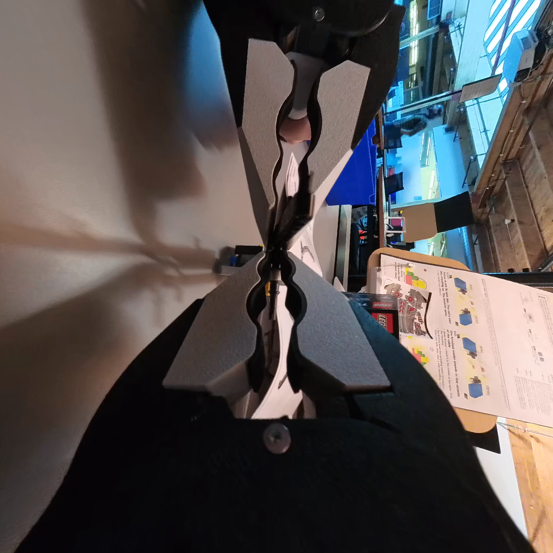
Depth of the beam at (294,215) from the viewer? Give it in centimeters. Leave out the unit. 9.8
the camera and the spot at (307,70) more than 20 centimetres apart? Nope.
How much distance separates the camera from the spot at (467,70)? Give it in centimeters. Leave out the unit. 472.8
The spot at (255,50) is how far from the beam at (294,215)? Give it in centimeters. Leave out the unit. 9.1
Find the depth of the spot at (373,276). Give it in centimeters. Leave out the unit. 49.4
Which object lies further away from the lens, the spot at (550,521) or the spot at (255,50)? spot at (550,521)
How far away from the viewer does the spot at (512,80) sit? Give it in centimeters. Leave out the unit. 372.9
